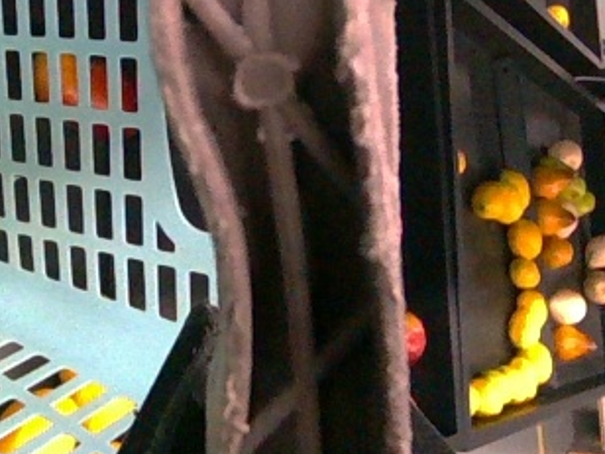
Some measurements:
Distance from the spot at (240, 232) to the spot at (89, 311)? Measure in m. No need to be exact.
Answer:
0.25 metres.
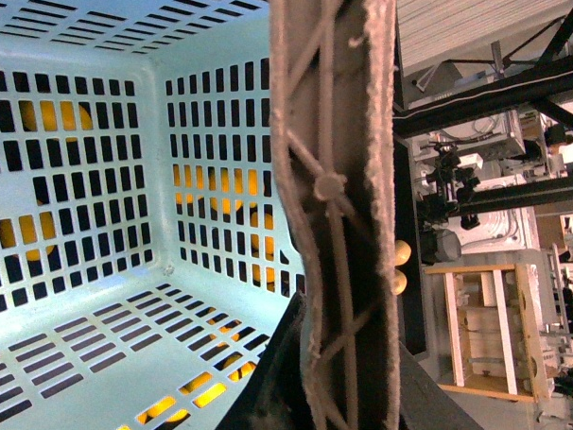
Distance from the spot at (147, 40) to the spot at (11, 290)? Measure in m. No need to be exact.
Answer:
0.21 metres.
